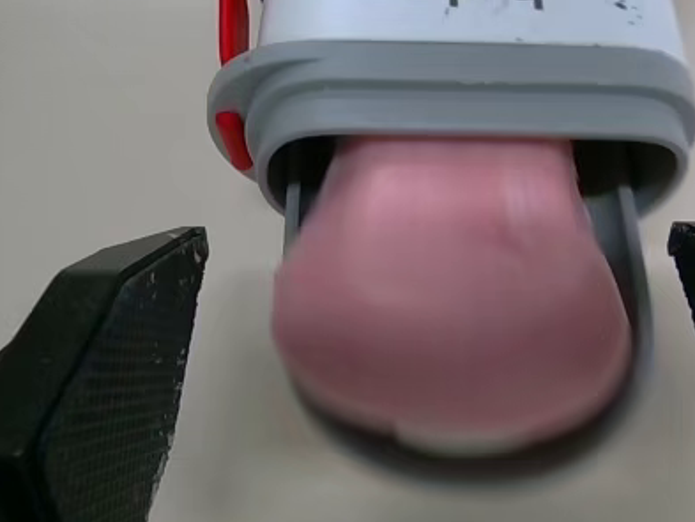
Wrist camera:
Would you say the point at (329, 9) lies more than 7 inches from where the camera is? (Y/N) N
How far is the point at (319, 345) from where the picture was taken (inches)? Digits only. 3.4
What's the distance from my viewpoint to the point at (421, 376) (inches)? Digits only. 3.3
What depth does the camera see the pink soap bar at (453, 307) at (inches)? Digits only. 3.2
What's the depth to the point at (145, 328) (inches)? Digits only. 3.2
how far apart the point at (421, 376) and the point at (473, 471)
I need it in inches. Digits only. 0.9
Estimate the camera's range to the point at (89, 278). I need it in inches. Digits only. 2.9
